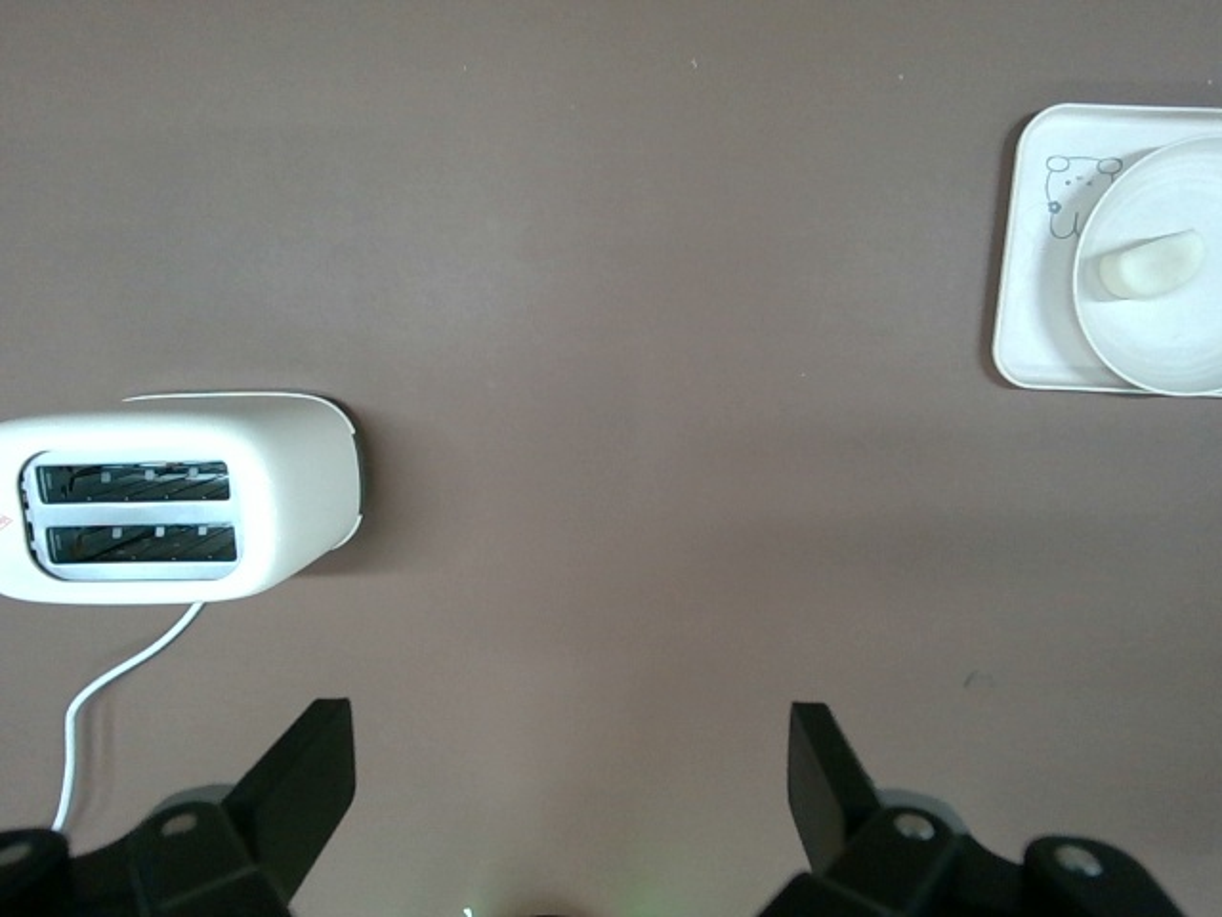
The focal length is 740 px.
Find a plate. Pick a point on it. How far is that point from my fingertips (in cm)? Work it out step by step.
Where the fingertips would meet: at (570, 746), depth ≈ 16.4 cm
Plate: at (1159, 342), depth ≈ 60.7 cm
Forward = object depth - fingertip depth = 60.7 - 16.4 = 44.3 cm
Right of the fingertips ≈ 46.0 cm
Down from the fingertips ≈ -16.5 cm
Total distance = sqrt(forward^2 + right^2 + down^2) = sqrt(44.3^2 + 46.0^2 + (-16.5)^2) = 66.0 cm
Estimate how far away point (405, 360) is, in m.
0.622
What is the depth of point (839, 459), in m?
0.631
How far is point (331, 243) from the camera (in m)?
0.607
